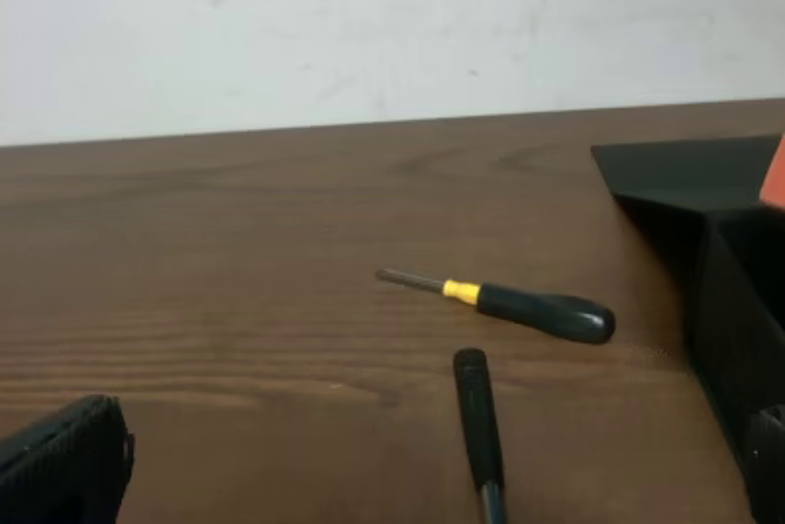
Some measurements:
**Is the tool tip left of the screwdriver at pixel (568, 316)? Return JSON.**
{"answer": true}

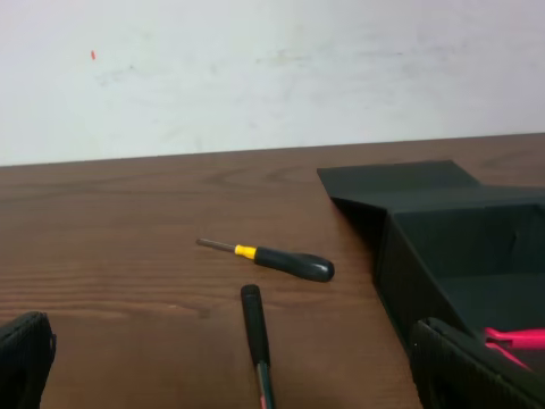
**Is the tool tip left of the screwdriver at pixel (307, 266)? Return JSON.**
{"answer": true}

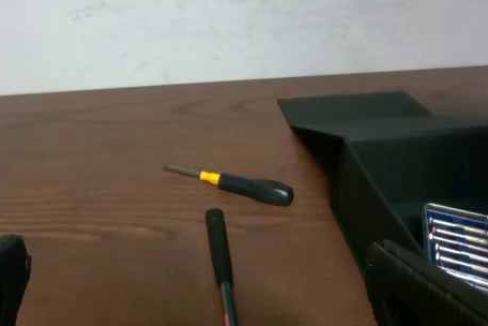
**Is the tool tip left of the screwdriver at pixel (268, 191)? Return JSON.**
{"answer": true}

